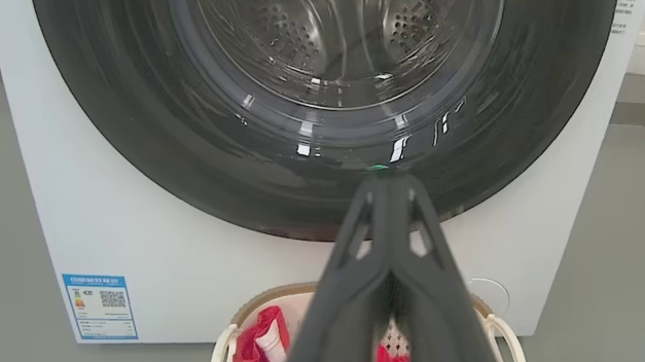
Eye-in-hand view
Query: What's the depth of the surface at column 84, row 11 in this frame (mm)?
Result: Approx. 431 millimetres
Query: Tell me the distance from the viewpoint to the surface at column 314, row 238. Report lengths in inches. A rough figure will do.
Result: Approx. 22 inches
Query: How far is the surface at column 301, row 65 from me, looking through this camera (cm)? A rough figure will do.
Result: Approx. 53 centimetres
